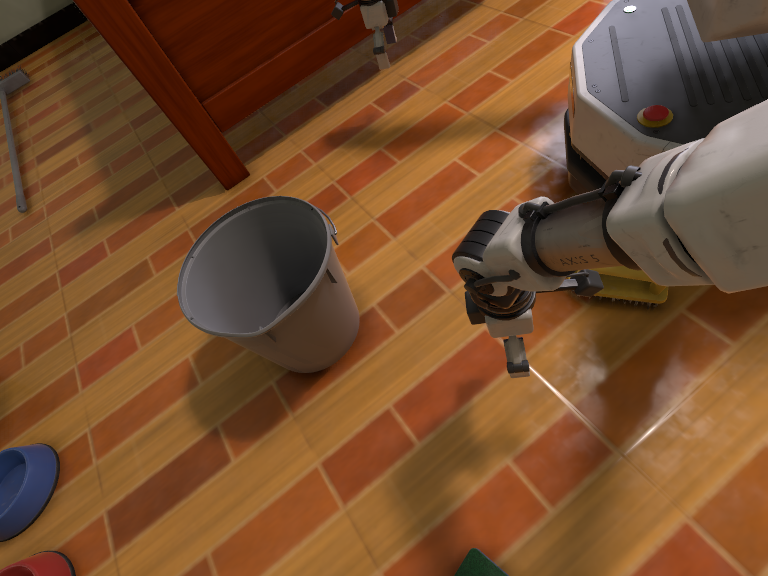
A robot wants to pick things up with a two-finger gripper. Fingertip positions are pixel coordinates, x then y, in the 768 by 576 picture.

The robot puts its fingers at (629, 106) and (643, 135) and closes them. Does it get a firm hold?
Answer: No

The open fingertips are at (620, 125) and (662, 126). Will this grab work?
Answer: No

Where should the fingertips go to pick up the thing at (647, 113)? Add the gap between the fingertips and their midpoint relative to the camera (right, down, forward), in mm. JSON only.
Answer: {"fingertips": [[634, 115], [676, 117]], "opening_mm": 56, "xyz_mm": [411, -259, 635]}

